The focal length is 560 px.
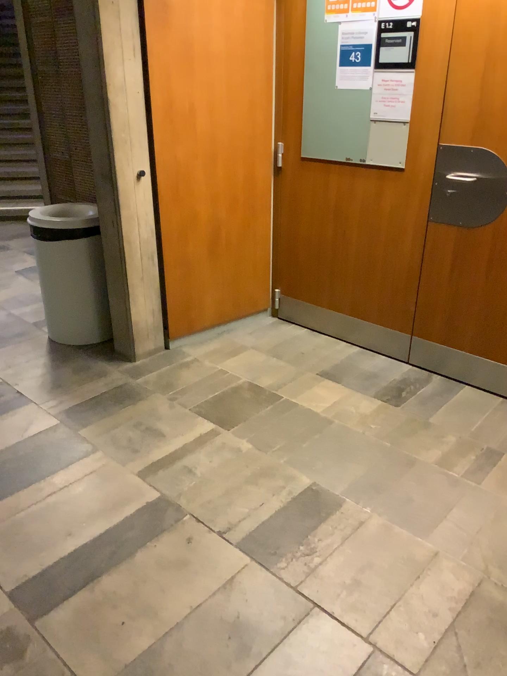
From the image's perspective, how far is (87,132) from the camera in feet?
8.68

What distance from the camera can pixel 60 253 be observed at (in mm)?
3010

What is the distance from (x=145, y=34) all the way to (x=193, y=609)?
235 centimetres

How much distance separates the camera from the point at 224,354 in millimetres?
3154

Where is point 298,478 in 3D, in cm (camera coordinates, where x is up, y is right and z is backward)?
(-58, 18, -219)

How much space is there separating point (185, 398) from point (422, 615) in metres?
1.45

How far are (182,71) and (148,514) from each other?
6.68 feet

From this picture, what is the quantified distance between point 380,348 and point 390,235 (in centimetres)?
65

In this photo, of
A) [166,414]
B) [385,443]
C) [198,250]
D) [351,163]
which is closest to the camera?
[385,443]

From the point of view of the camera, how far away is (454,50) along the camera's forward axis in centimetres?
239

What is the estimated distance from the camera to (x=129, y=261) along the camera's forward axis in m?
2.89

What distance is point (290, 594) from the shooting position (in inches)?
66.3

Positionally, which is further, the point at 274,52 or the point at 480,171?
the point at 274,52

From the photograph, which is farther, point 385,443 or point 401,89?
point 401,89

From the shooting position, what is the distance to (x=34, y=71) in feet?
11.0

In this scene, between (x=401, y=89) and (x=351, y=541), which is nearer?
(x=351, y=541)

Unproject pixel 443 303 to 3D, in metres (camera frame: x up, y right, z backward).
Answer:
(0.13, 0.95, -2.79)

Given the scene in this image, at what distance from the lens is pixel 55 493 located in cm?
209

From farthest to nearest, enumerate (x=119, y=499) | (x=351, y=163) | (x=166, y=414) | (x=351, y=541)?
(x=351, y=163)
(x=166, y=414)
(x=119, y=499)
(x=351, y=541)

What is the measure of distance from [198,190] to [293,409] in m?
1.27

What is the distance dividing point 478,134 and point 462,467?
4.66 feet

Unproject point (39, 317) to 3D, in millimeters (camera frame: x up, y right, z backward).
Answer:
(89, -1385, -3641)

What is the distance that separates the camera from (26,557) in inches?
71.3
